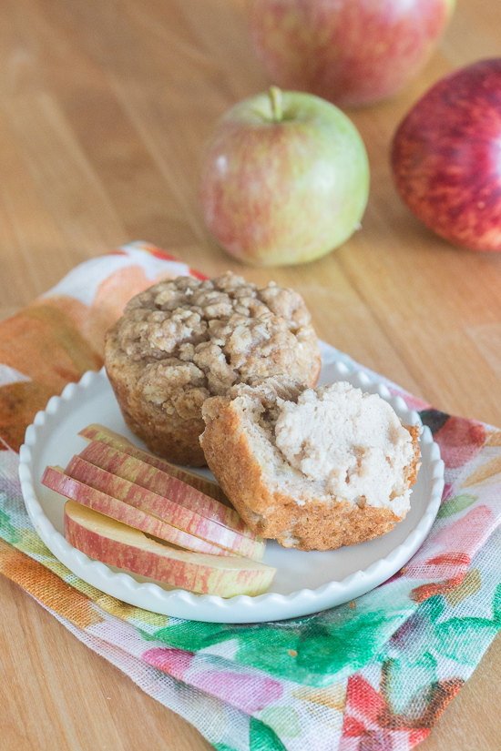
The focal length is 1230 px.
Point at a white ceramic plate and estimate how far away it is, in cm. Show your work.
Position in the image: (292, 567)
Edges: (23, 483), (413, 553)
Span in the image = √((413 - 23)² + (553 - 483)²) = 396 px
Actual span ≈ 13.2 cm
Depth = focal length × actual span / span in the image = 1230 × 13.2 / 396 = 41.0 cm
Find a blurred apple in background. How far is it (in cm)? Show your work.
Position in the image: (284, 178)
Edges: (248, 262), (317, 96)
Span in the image = √((317 - 248)² + (262 - 96)²) = 180 px
Actual span ≈ 8.2 cm
Depth = focal length × actual span / span in the image = 1230 × 8.2 / 180 = 56.0 cm
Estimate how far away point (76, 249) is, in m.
0.611
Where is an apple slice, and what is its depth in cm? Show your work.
Position in the image: (161, 557)
Edges: (65, 526), (267, 588)
Span in the image = √((267 - 65)² + (588 - 526)²) = 211 px
Actual span ≈ 6.7 cm
Depth = focal length × actual span / span in the image = 1230 × 6.7 / 211 = 39.1 cm
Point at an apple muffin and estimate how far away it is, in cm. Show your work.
Position in the image: (311, 461)
Edges: (206, 428), (410, 492)
Span in the image = √((410 - 206)² + (492 - 428)²) = 214 px
Actual span ≈ 6.9 cm
Depth = focal length × actual span / span in the image = 1230 × 6.9 / 214 = 39.7 cm
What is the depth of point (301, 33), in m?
0.645
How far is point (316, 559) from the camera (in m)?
0.410
